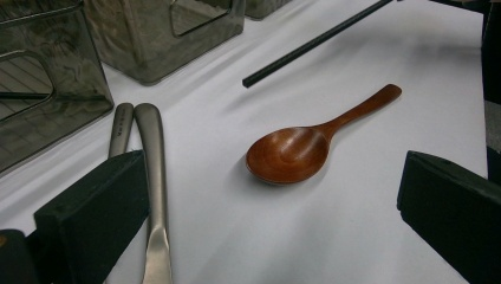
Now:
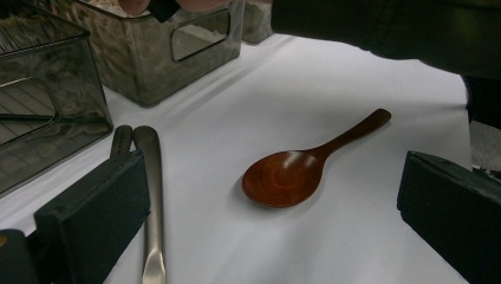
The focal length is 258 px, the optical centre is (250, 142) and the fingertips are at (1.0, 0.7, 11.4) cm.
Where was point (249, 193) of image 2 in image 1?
[254, 169]
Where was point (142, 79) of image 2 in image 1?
[142, 56]
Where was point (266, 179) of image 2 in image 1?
[271, 155]
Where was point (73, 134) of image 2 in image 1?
[73, 112]
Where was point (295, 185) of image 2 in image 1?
[301, 162]
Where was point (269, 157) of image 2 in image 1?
[274, 134]
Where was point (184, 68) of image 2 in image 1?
[186, 44]
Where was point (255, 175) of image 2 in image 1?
[260, 152]
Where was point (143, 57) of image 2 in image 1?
[142, 32]
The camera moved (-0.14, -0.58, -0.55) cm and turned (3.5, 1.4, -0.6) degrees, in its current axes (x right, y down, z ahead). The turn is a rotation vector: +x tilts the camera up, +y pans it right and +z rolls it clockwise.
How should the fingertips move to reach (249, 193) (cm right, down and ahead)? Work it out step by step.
Match in image 1: (254, 169)
Lens distortion: small
Without the rotation = (254, 169) rotated by (-3.5, -1.4, 0.6) degrees = (247, 185)
Disparity in y = 185 − 193 = -8 px, too small to triangulate
Depth by eye ≈ 16.1 cm
Right of the camera = (x − centre x) × depth ÷ focal length = (249 − 250) × 16.1 ÷ 258 = -0.1 cm
Down from the camera = (y − centre y) × depth ÷ focal length = (193 − 142) × 16.1 ÷ 258 = 3.2 cm
Offset = (right, down, depth) − fingertips = (-0.1, 3.2, 16.1) − (1.0, 0.7, 11.4) = (-1.1, 2.5, 4.7) cm
Would the fingertips close on that exact spot? no
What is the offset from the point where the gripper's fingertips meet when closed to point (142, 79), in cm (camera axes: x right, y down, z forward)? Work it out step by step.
Match in image 1: (142, 56)
Lens distortion: small
Without the rotation = (142, 56) rotated by (-3.5, -1.4, 0.6) degrees = (137, 71)
Disparity in y = 71 − 79 = -8 px, too small to triangulate
Depth by eye ≈ 20.8 cm
Right of the camera = (x − centre x) × depth ÷ focal length = (142 − 250) × 20.8 ÷ 258 = -8.7 cm
Down from the camera = (y − centre y) × depth ÷ focal length = (79 − 142) × 20.8 ÷ 258 = -5.1 cm
Offset = (right, down, depth) − fingertips = (-8.7, -5.1, 20.8) − (1.0, 0.7, 11.4) = (-9.7, -5.8, 9.4) cm
Would the fingertips close on that exact spot? no
